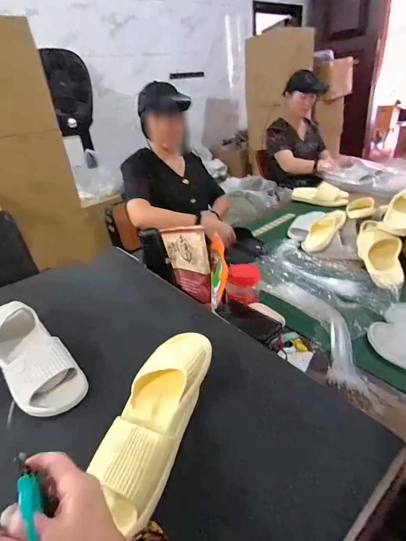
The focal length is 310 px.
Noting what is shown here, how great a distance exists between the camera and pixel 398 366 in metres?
0.676

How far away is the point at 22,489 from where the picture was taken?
28.8 centimetres

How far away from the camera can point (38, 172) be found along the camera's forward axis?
2034 mm

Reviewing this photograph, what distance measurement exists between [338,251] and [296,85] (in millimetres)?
1421

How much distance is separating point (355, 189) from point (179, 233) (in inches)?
54.35

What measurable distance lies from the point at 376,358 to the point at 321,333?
0.127 metres

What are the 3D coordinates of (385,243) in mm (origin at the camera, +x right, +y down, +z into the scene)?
(595, -91, 1021)

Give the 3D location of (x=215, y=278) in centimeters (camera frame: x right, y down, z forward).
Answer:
(3.0, 1.8, 74.6)

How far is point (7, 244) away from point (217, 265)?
912 millimetres

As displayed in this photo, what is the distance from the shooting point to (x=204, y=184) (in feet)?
4.866

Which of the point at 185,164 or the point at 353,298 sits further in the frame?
the point at 185,164

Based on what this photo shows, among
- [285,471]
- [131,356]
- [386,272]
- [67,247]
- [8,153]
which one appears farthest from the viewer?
[8,153]

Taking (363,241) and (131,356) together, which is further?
(363,241)

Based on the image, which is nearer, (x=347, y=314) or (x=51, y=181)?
(x=347, y=314)

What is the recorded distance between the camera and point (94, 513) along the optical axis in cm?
30.0

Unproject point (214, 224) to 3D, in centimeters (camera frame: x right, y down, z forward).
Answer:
(4.1, -17.0, 113.4)

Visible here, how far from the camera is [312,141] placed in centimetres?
231.4

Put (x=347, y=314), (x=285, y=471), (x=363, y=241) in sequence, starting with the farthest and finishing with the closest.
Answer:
(x=363, y=241), (x=347, y=314), (x=285, y=471)

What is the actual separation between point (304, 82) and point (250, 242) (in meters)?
1.358

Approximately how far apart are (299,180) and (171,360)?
73.38 inches

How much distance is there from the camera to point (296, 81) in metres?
1.911

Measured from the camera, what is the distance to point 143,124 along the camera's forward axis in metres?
1.253

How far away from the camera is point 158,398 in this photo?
1.566 feet
